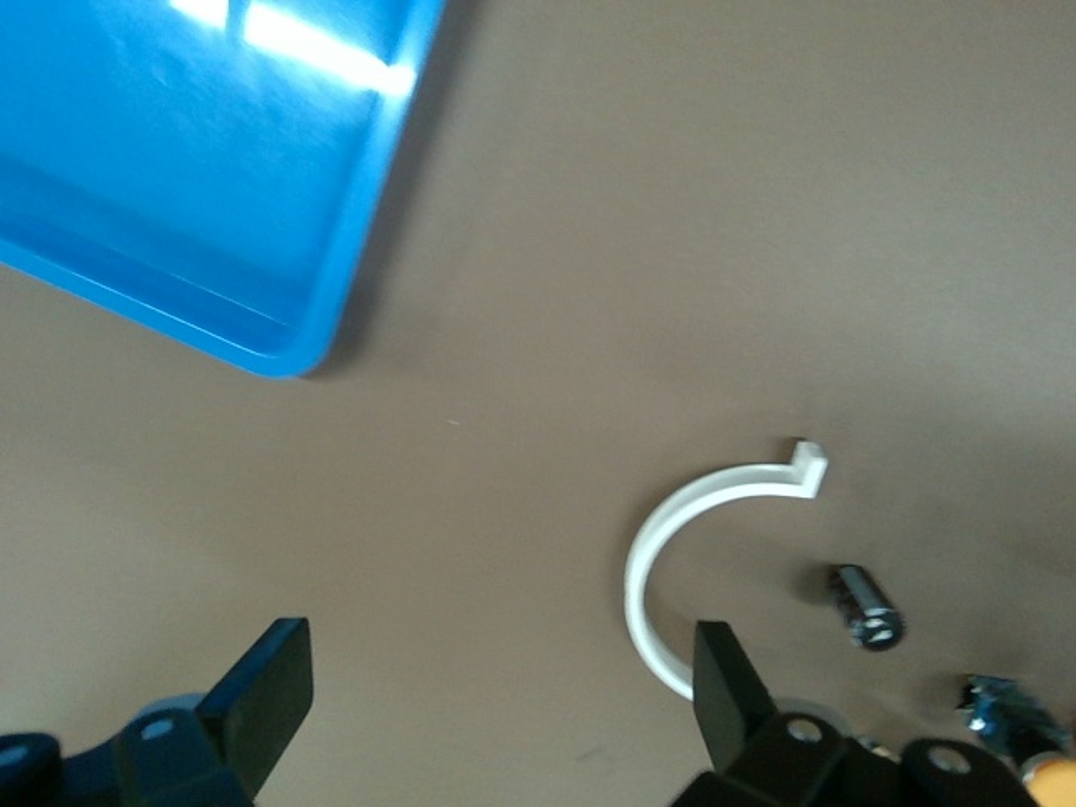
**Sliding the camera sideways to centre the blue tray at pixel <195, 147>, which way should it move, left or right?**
left

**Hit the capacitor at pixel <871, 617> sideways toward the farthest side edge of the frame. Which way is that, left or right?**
left

